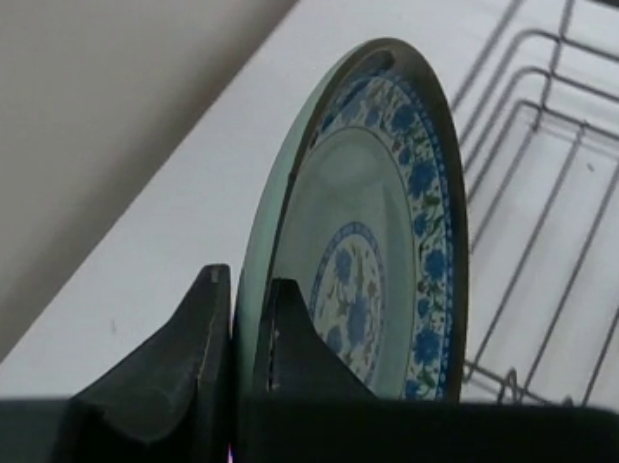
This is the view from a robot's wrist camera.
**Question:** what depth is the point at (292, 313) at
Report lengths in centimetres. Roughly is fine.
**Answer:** 12cm

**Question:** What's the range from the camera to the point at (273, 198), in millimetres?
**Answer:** 125mm

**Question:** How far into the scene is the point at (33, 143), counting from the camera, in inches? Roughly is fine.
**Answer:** 15in

